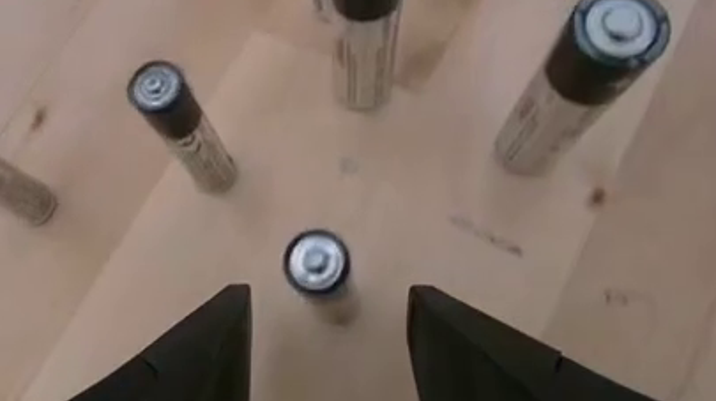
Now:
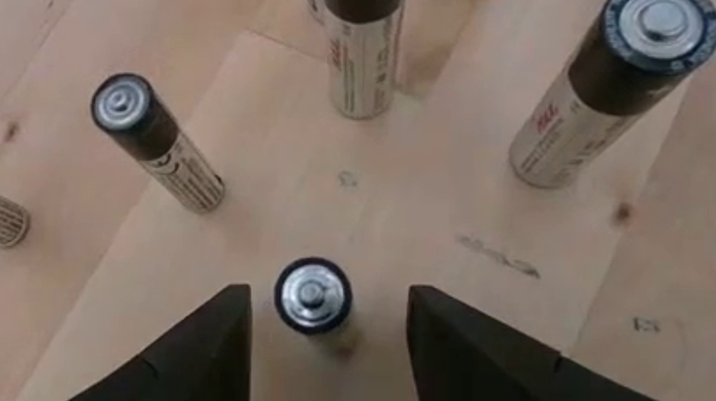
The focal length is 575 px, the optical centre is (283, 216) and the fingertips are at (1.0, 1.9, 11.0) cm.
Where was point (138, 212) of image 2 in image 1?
[160, 190]
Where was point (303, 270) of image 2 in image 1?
[308, 239]
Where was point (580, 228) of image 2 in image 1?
[558, 211]
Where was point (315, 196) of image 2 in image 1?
[319, 181]
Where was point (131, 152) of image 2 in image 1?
[161, 132]
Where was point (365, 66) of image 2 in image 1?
[365, 62]
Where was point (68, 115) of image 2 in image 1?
[91, 104]
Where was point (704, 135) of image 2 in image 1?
[671, 126]
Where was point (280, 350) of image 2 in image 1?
[286, 314]
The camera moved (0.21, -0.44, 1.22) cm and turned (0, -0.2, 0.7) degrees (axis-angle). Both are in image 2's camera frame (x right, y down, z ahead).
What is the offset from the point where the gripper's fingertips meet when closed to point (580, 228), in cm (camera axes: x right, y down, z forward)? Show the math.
Match in image 1: (558, 211)
Lens distortion: small
With the camera's turn undone = (558, 211) rotated by (0, 0.2, -0.7) degrees = (560, 208)
Shift in x = 560 - 580 = -20 px
Pixels from centre = 560 - 283 = 277 px
Depth = (focal length * move right - pixels from centre * move ahead) / shift = (575 * 0.21 - 277 * 1.22) / (-20) = (120.75 - 337.94) / (-20) = -217.19 / (-20) = 10.9 cm
Right of the camera = (x - centre x) * depth / focal length = (580 - 283) * 10.9 / 575 = 5.6 cm
Down from the camera = (y - centre y) * depth / focal length = (228 - 216) * 10.9 / 575 = 0.2 cm
Offset = (right, down, depth) - fingertips = (5.6, 0.2, 10.9) - (1.0, 1.9, 11.0) = (4.6, -1.7, -0.1) cm
Would closing now pinch that exact spot? maybe
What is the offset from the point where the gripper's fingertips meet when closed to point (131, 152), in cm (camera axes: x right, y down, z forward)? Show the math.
Match in image 1: (161, 132)
Lens distortion: small
With the camera's turn undone = (161, 132) rotated by (0, 0.2, -0.7) degrees = (162, 134)
Shift in x = 162 - 131 = 31 px
Pixels from centre = 162 - 283 = -121 px
Depth = (focal length * move right - pixels from centre * move ahead) / shift = (575 * 0.21 - (-121) * 1.22) / 31 = (120.75 - (-147.62)) / 31 = 268.37 / 31 = 8.7 cm
Right of the camera = (x - centre x) * depth / focal length = (131 - 283) * 8.7 / 575 = -2.3 cm
Down from the camera = (y - centre y) * depth / focal length = (152 - 216) * 8.7 / 575 = -1.0 cm
Offset = (right, down, depth) - fingertips = (-2.3, -1.0, 8.7) - (1.0, 1.9, 11.0) = (-3.3, -2.9, -2.3) cm
Would closing now pinch that exact spot? no
